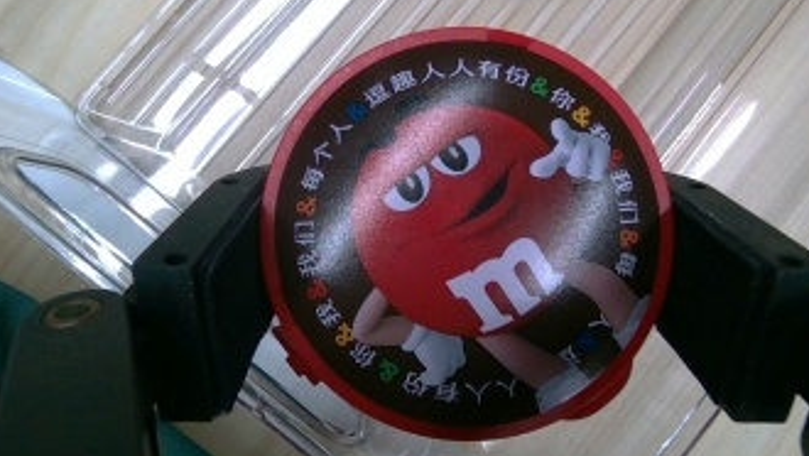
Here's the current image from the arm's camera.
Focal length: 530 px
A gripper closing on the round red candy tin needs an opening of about 65mm.
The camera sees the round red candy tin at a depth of 82mm.
